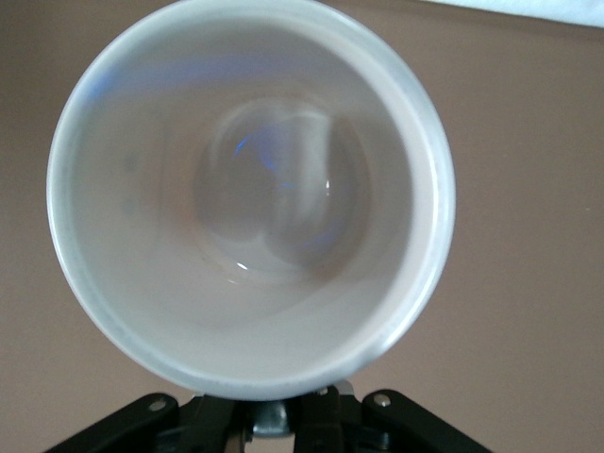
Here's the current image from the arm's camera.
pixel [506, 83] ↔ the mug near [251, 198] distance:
0.171m
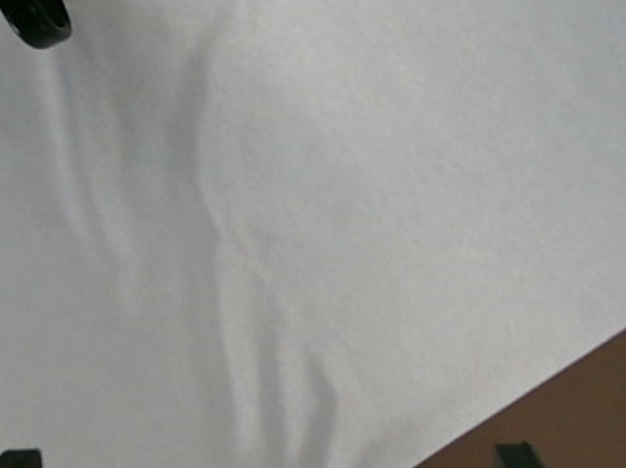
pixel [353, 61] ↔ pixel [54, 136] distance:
0.170m
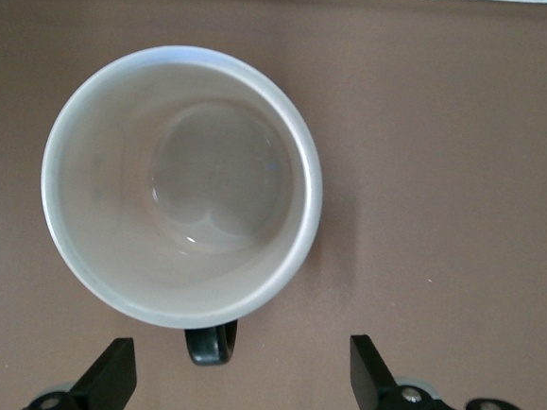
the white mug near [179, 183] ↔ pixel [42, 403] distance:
0.127m
